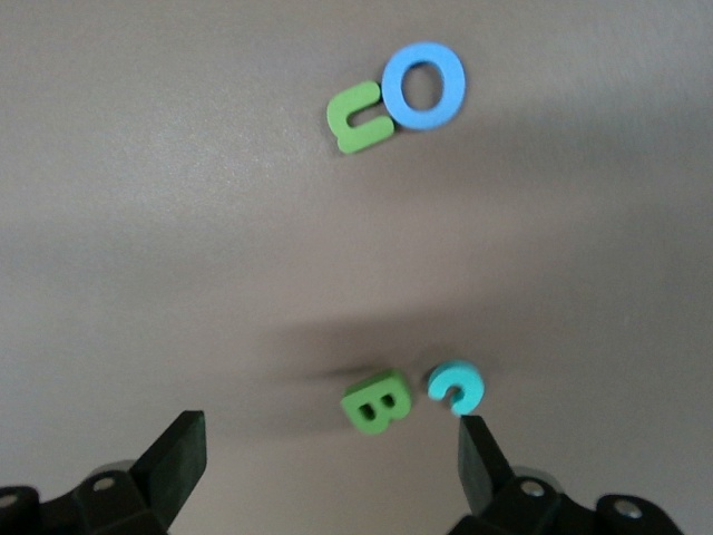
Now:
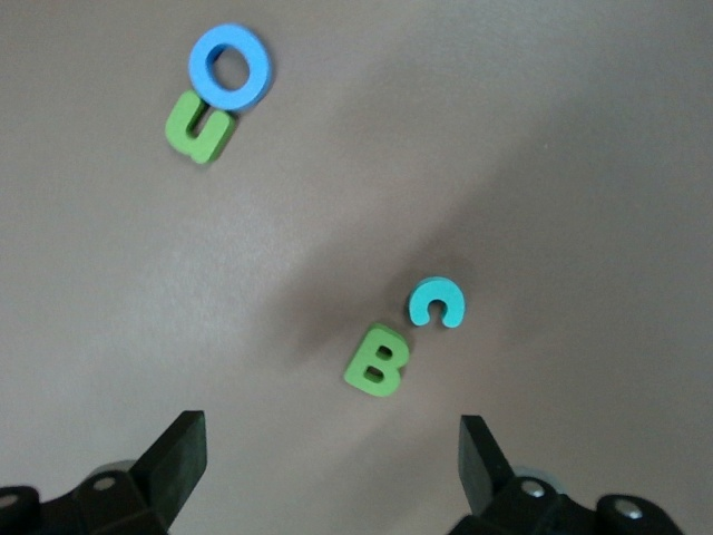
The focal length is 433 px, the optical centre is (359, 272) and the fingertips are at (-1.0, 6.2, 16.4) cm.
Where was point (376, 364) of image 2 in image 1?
[375, 405]
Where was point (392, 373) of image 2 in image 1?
[384, 419]
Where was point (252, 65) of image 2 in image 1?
[445, 97]
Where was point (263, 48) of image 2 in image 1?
[464, 86]
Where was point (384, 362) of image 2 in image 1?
[383, 408]
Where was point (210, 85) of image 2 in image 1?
[396, 90]
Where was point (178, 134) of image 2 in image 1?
[338, 113]
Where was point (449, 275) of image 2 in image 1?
[478, 367]
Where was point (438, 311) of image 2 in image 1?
[451, 391]
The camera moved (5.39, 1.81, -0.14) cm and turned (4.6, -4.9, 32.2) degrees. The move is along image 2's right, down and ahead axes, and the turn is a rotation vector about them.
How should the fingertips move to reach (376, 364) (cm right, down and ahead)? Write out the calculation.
Match in image 1: (375, 405)
Lens distortion: small
Without the rotation = (375, 405) rotated by (-4.6, 4.9, -32.2) degrees = (493, 404)
Disparity in x = 493 - 376 = 117 px
Pixels from centre = 493 - 359 = 134 px
Depth = (focal length * move right - pixels from centre * move ahead) / disparity = (433 * 5.39 - 134 * (-0.14)) / 117 = (2333.87 - (-18.76)) / 117 = 2352.63 / 117 = 20.1 cm
Right of the camera = (x - centre x) * depth / focal length = (376 - 359) * 20.1 / 433 = 0.8 cm
Down from the camera = (y - centre y) * depth / focal length = (364 - 272) * 20.1 / 433 = 4.3 cm
From the fingertips = (right, down, depth) - fingertips = (0.8, 4.3, 20.1) - (-1.0, 6.2, 16.4) = (1.8, -1.9, 3.7) cm
Would closing now pinch that exact spot? no
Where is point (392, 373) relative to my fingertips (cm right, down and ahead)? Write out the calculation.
Match in image 1: (384, 419)
Lens distortion: small
Without the rotation = (384, 419) rotated by (-4.6, 4.9, -32.2) degrees = (509, 411)
Disparity in x = 509 - 392 = 117 px
Pixels from centre = 509 - 359 = 150 px
Depth = (focal length * move right - pixels from centre * move ahead) / disparity = (433 * 5.39 - 150 * (-0.14)) / 117 = (2333.87 - (-21)) / 117 = 2354.87 / 117 = 20.1 cm
Right of the camera = (x - centre x) * depth / focal length = (392 - 359) * 20.1 / 433 = 1.5 cm
Down from the camera = (y - centre y) * depth / focal length = (373 - 272) * 20.1 / 433 = 4.7 cm
From the fingertips = (right, down, depth) - fingertips = (1.5, 4.7, 20.1) - (-1.0, 6.2, 16.4) = (2.5, -1.5, 3.7) cm
Would closing now pinch that exact spot? no
